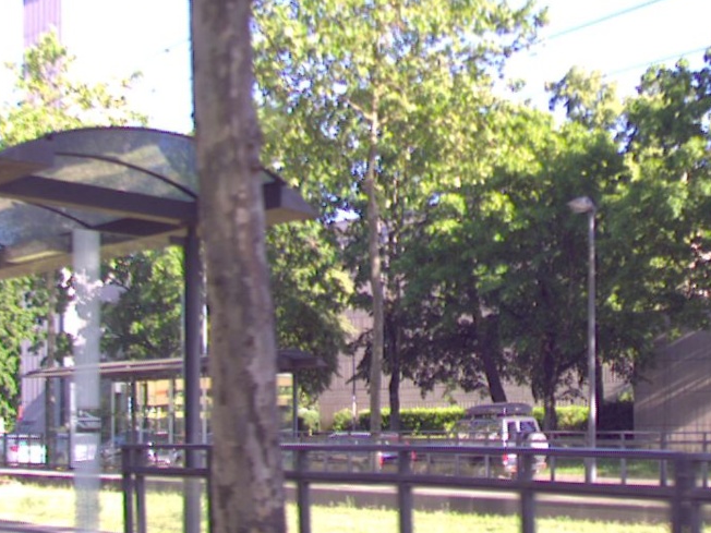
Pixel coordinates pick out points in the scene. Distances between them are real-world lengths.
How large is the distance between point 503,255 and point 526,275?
5.55ft

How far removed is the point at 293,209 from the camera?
665cm

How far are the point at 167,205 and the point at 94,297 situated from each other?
727 millimetres

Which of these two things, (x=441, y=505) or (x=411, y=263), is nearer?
(x=441, y=505)

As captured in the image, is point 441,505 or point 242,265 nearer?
point 242,265

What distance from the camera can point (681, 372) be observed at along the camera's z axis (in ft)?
136

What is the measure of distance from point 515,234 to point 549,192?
2.31 m

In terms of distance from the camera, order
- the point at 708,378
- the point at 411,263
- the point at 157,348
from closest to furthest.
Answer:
the point at 411,263 < the point at 708,378 < the point at 157,348

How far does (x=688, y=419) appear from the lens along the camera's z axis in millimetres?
41125

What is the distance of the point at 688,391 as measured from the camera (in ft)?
135

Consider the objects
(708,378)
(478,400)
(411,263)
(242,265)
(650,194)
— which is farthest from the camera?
(478,400)

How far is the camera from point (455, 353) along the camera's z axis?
4999 cm

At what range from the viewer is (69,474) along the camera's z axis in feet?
20.6

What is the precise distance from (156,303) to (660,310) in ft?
70.4

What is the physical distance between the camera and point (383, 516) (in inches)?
666

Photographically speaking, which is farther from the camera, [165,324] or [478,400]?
[478,400]

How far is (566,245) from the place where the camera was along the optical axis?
4249 cm

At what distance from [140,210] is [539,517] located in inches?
138

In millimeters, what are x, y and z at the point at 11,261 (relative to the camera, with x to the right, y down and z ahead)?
(-2593, -16, 8737)

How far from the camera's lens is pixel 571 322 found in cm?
4047

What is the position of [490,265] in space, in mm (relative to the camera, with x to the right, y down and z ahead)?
(4311, -34, 34382)

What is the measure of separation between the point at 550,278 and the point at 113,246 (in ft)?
92.2

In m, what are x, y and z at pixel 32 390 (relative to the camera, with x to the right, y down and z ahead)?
(-21.29, 8.18, 75.00)
